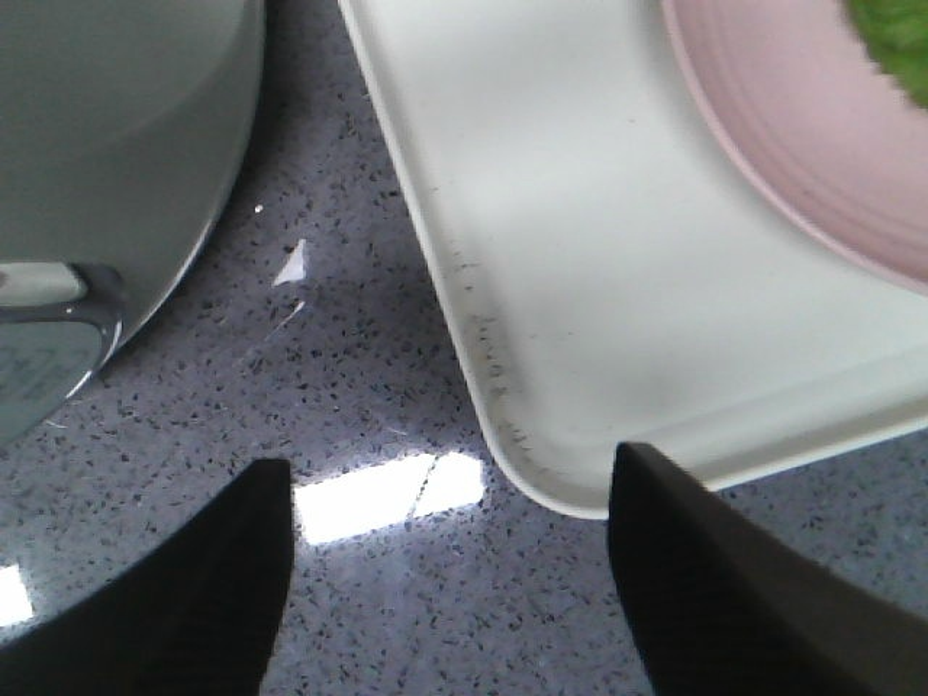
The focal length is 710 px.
Side of the tray with respect to the end effector: left or right?
right
Depth of the tray from the viewer? Roughly is fine.
~219 mm
